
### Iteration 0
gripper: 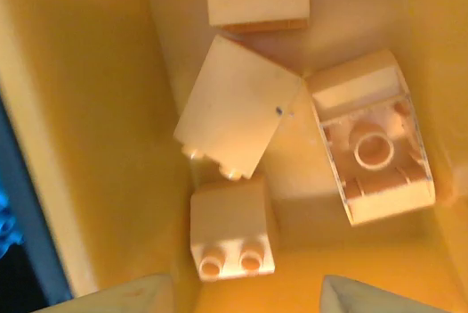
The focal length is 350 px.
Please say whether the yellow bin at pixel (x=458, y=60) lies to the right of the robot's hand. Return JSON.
{"estimate": true}

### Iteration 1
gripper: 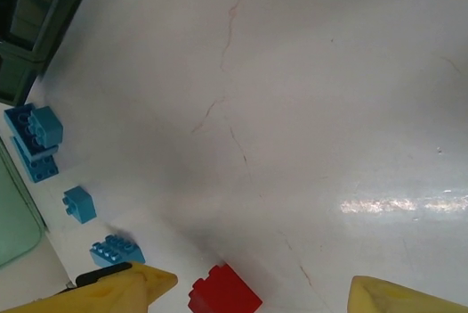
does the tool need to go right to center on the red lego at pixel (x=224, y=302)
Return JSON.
{"estimate": false}
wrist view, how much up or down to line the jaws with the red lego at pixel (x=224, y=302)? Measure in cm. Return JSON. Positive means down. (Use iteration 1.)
{"down_cm": 11.8}
